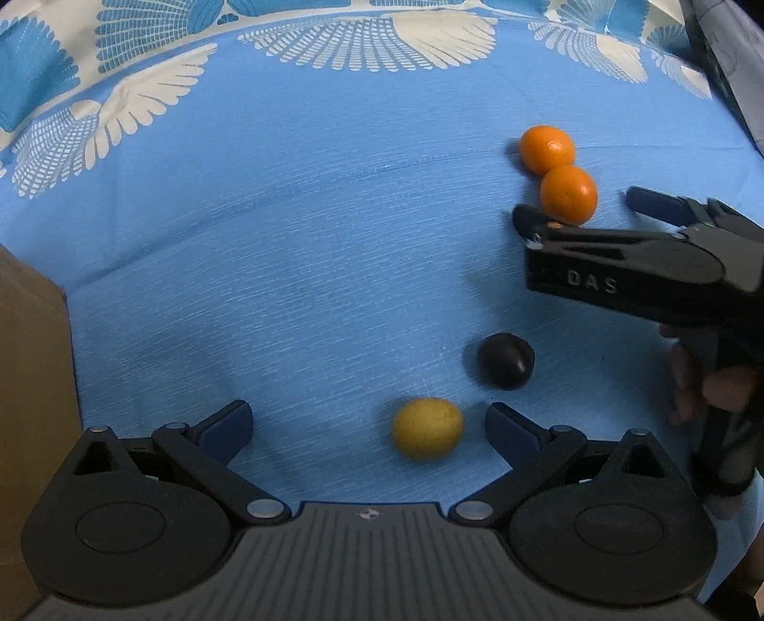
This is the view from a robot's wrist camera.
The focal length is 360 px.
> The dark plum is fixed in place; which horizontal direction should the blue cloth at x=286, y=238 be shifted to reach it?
Right.
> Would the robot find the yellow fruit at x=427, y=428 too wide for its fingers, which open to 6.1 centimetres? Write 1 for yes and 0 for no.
0
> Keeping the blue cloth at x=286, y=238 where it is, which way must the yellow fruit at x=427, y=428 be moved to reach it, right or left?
Left.
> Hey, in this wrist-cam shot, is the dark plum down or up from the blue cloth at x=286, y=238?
Down.
